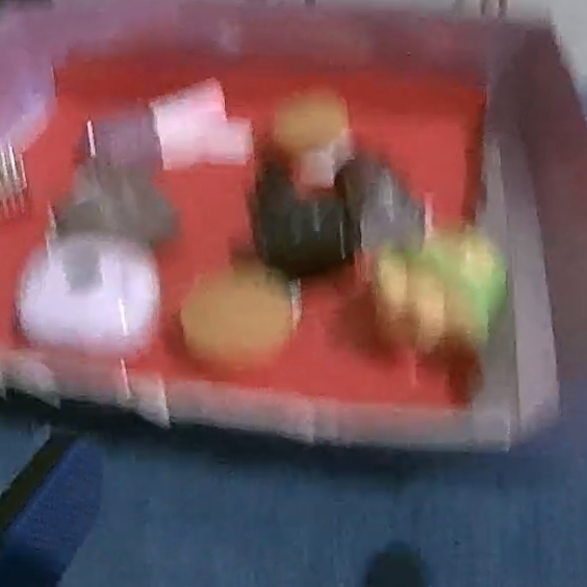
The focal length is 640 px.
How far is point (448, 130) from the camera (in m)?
0.326
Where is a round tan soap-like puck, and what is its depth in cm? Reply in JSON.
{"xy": [235, 313], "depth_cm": 20.8}
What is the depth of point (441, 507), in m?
0.174
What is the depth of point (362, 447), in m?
0.186
